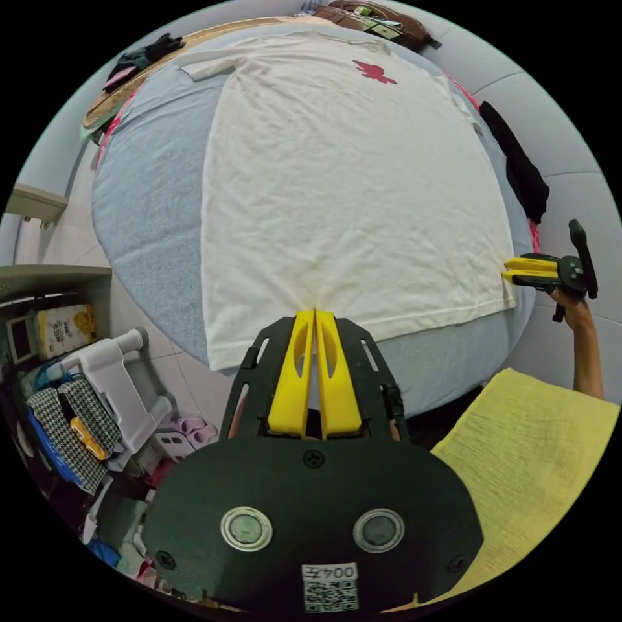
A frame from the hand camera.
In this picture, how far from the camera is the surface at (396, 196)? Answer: 19.7 centimetres
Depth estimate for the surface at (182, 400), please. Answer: 104.9 centimetres
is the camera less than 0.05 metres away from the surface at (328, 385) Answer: no
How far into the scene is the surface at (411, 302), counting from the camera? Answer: 22.1 centimetres
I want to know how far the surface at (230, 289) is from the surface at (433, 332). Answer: 27.7 centimetres
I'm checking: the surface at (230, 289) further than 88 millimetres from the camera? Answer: yes
